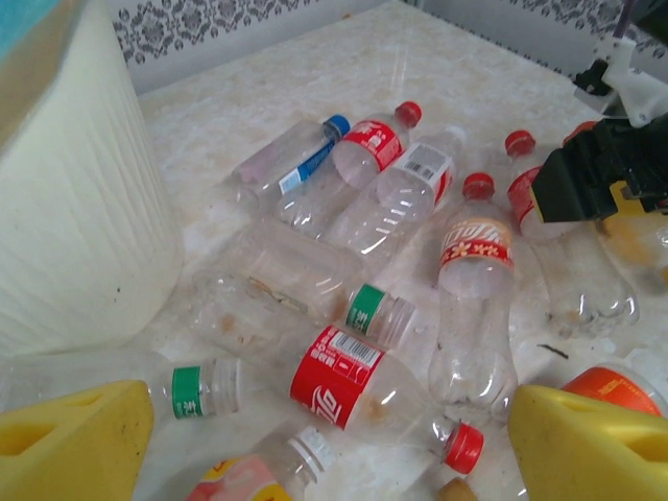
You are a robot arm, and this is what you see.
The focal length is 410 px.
Pixel 567,374 lies at roughly 336 mm from the camera.
Between pixel 309,53 and pixel 587,224, the one that comes first in depth is pixel 587,224.
The actual distance between pixel 376,464 and pixel 314,284 is close to 142 mm.
Relative to the camera, pixel 439,182 sits at a depth of 398 mm.
Between pixel 567,374 and pixel 309,53, the distance is 574 mm.
